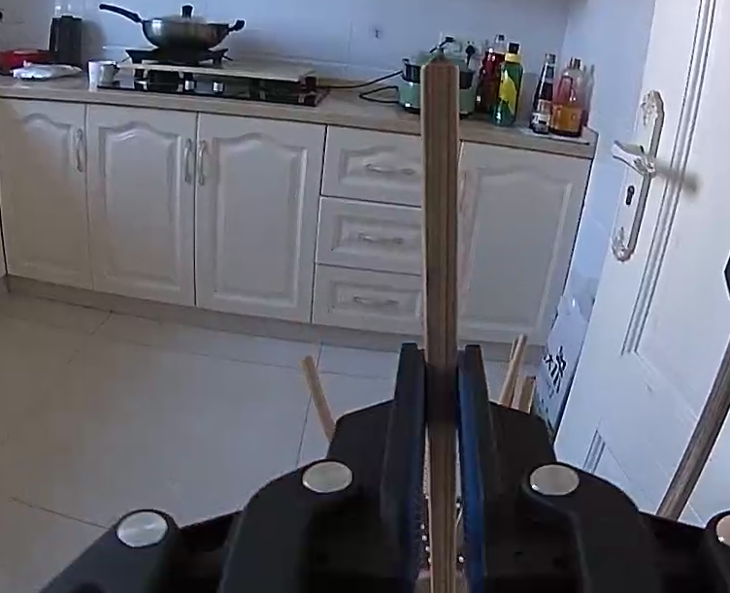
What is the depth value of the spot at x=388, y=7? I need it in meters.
The spot at x=388, y=7 is at a depth of 1.98 metres.

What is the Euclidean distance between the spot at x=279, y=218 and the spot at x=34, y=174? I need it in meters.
Straight-line distance, the spot at x=279, y=218 to the spot at x=34, y=174: 0.88 metres.

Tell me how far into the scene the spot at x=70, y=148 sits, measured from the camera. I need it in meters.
The range from the camera to the spot at x=70, y=148 is 1.74 metres.

